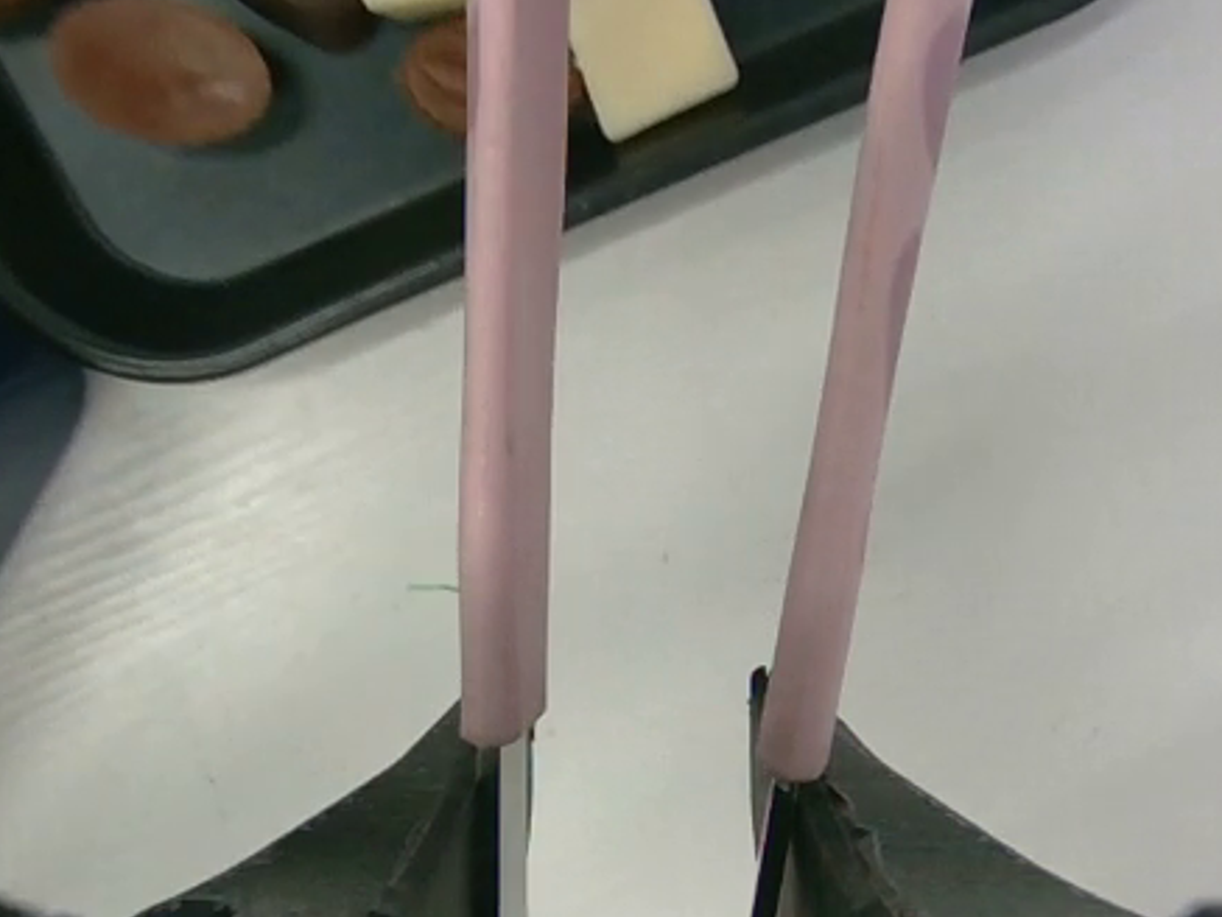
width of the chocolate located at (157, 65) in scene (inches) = 1.0
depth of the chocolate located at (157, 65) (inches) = 8.4
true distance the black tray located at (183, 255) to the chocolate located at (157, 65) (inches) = 1.5
